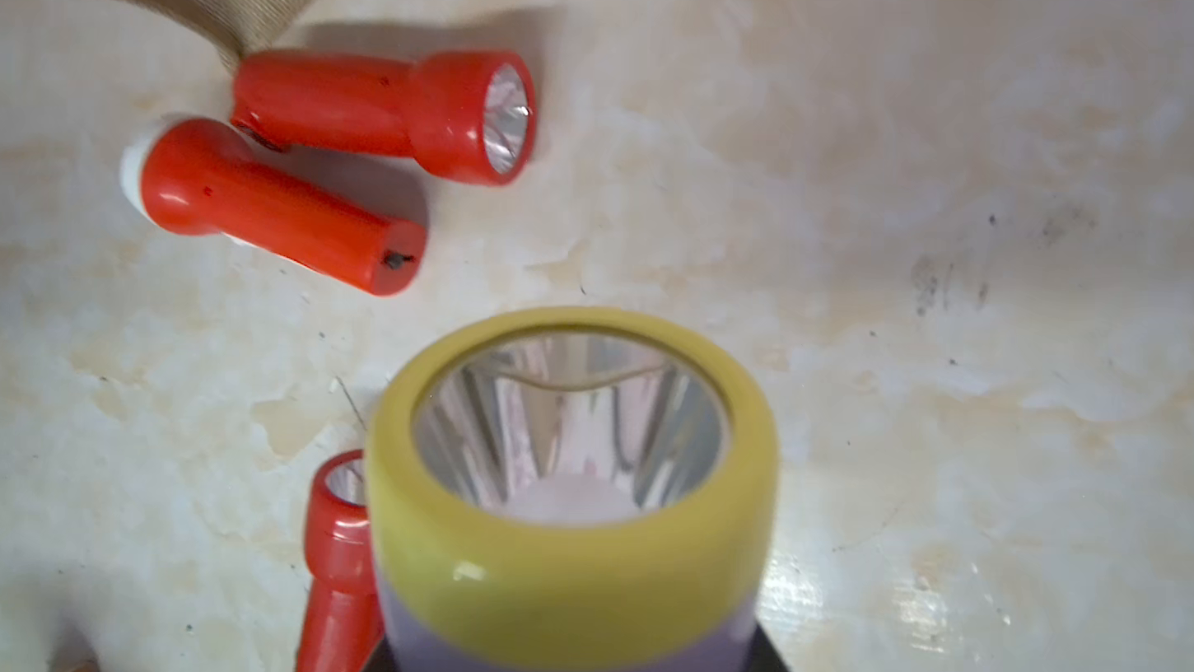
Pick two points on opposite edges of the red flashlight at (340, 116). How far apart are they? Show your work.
True size ≈ 12.2 cm
Endpoints: (232, 116), (535, 118)
Apparent size = √((535 − 232)² + (118 − 116)²) = 303 px
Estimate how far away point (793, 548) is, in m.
0.196
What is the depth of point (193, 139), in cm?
22.3
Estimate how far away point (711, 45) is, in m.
0.204
